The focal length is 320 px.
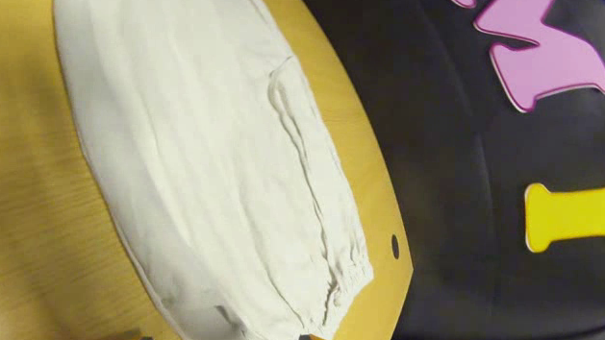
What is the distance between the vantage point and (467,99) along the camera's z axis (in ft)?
1.895

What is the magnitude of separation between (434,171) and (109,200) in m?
0.696

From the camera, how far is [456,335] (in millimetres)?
724

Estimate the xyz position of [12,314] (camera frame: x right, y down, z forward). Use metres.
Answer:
(-0.107, 0.060, 0.064)

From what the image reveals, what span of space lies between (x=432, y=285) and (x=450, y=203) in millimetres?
290

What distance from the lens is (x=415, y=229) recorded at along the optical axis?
0.768 meters

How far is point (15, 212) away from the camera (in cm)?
8.2

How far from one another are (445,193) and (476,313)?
40.7 centimetres

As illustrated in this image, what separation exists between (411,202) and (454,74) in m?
0.369

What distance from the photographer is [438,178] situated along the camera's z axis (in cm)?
68.8

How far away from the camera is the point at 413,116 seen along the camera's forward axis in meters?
0.678

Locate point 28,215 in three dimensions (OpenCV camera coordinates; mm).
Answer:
(-110, 18, 87)

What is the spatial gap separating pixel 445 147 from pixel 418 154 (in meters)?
0.074

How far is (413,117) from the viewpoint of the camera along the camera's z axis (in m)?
0.678

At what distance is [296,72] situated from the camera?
1.282 feet

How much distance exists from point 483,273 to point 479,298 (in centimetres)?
9.1

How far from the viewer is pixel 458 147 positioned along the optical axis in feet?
2.066

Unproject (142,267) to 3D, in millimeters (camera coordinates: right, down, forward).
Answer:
(-77, 54, 128)
